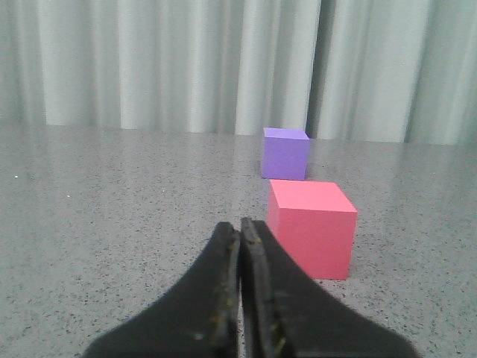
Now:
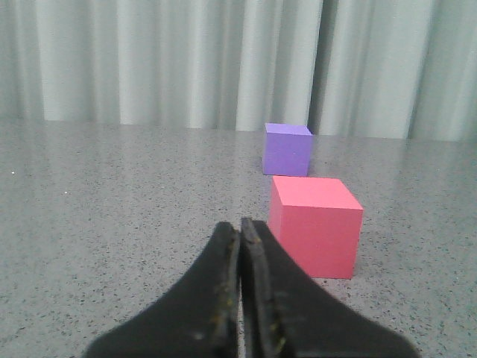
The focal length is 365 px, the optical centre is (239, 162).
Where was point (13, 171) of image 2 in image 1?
[16, 175]
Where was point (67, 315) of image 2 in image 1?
[71, 315]
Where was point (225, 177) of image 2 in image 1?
[224, 180]
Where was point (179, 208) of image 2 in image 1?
[179, 211]
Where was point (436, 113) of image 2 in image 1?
[432, 117]
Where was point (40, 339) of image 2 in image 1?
[46, 338]
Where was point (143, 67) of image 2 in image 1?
[144, 72]
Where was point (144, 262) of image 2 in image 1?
[145, 263]
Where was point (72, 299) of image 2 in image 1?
[76, 299]
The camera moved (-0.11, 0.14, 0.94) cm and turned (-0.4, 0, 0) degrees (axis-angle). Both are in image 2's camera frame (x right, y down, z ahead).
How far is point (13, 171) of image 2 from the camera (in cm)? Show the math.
Match in image 1: (16, 175)
Lens distortion: small
With the camera's turn undone = (16, 175) rotated by (0.4, 0, 0) degrees = (16, 172)
Parallax in x = 16 − 13 = 3 px, too small to triangulate
Depth ≈ 45.1 cm
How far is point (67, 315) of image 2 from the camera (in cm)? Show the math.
Match in image 1: (71, 315)
Lens distortion: small
With the camera's turn undone = (71, 315) rotated by (0.4, 0, 0) degrees = (71, 312)
Parallax in x = 71 − 67 = 4 px, too small to triangulate
Depth ≈ 23.1 cm
